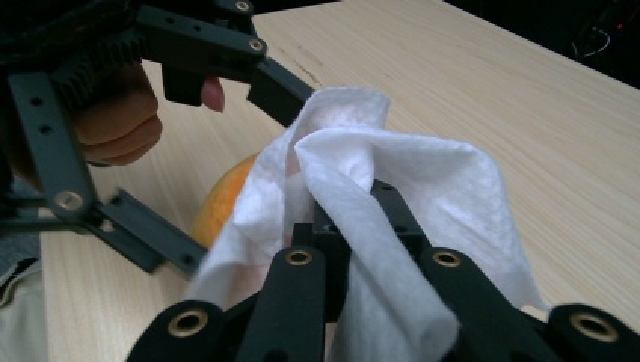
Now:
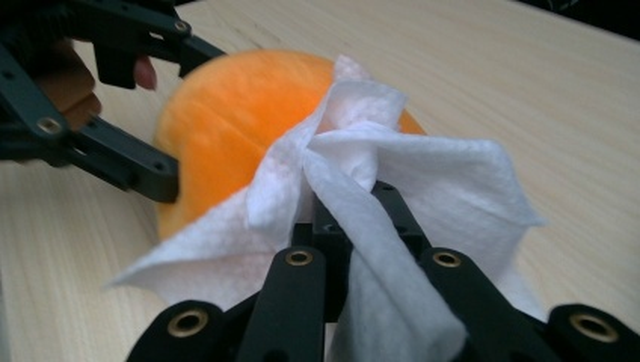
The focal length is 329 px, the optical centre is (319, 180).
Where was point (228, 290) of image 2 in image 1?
hidden
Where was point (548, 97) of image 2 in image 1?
[587, 152]
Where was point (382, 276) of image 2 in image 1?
moved
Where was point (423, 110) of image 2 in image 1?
hidden
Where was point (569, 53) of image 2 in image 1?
[608, 110]
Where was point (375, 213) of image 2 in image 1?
moved
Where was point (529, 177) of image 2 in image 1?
[568, 233]
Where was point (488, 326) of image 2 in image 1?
on the gripper
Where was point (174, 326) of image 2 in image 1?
on the gripper
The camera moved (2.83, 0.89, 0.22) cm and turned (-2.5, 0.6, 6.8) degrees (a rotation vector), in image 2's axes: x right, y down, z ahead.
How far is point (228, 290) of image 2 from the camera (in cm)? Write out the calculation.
Same point in image 1: hidden, so can't triangulate
Estimated depth ≈ 11.0 cm
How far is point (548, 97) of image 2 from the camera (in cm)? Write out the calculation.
Same point in image 1: (587, 152)
Lens distortion: small
Without the rotation = (587, 152) rotated by (2.5, -0.6, -6.8) degrees = (577, 106)
Shift in x = 577 - 548 = 29 px
Pixels from centre = 577 - 319 = 258 px
Depth = (focal length × move right - pixels from centre × move ahead) / shift = (329 × 2.83 - 258 × 0.22) / 29 = (931.07 - 56.76) / 29 = 874.31 / 29 = 30.1 cm
